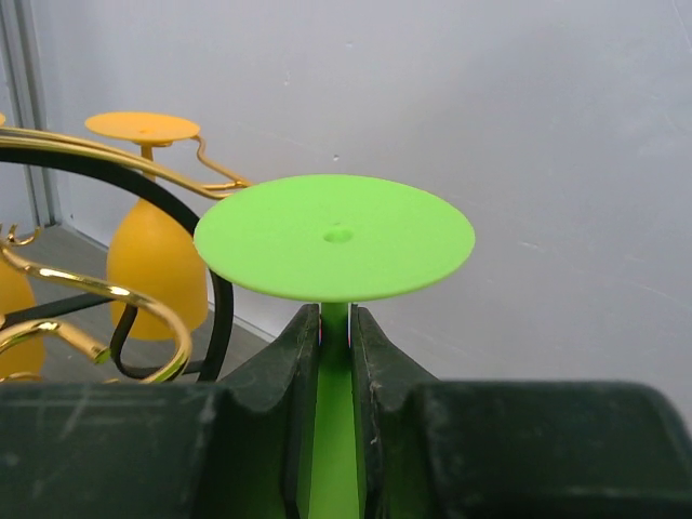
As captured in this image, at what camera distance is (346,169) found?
0.416 meters

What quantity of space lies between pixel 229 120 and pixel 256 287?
418mm

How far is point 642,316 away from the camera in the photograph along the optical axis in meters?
0.335

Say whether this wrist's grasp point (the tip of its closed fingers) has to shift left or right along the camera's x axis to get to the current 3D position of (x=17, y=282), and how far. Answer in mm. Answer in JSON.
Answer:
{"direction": "left", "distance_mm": 200}

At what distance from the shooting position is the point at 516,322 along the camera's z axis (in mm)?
387

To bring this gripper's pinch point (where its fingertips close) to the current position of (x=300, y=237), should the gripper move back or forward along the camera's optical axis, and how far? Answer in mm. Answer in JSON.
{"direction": "back", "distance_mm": 40}

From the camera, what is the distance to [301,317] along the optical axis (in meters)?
0.130

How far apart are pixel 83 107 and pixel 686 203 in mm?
673

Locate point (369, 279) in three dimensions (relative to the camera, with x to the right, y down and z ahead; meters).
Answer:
(0.006, 0.003, 0.093)

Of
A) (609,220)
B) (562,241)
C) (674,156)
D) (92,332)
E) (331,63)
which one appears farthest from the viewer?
(92,332)

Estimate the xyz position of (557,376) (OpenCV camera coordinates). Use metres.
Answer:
(0.199, 0.103, 0.386)

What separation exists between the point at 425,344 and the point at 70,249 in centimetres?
51.3

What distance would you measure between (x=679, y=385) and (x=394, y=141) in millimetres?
311

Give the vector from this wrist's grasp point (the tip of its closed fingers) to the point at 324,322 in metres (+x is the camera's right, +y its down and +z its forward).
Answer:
(-0.002, -0.001, -0.028)

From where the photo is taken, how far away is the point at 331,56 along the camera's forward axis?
38.4 cm

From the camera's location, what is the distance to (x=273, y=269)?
0.096 metres

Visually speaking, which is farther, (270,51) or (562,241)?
(270,51)

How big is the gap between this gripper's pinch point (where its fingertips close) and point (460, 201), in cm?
25.9

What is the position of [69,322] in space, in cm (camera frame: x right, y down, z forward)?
(-30.6, 6.6, 47.7)

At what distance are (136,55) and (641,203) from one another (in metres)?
0.534

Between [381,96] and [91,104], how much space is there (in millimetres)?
415

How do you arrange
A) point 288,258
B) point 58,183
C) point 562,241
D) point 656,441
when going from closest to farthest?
point 656,441
point 288,258
point 562,241
point 58,183

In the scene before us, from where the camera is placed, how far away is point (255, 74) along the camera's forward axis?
1.400ft

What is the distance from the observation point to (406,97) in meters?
0.365

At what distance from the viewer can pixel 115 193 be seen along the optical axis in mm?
598

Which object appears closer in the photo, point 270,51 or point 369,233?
point 369,233

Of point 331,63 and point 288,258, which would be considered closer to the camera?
point 288,258
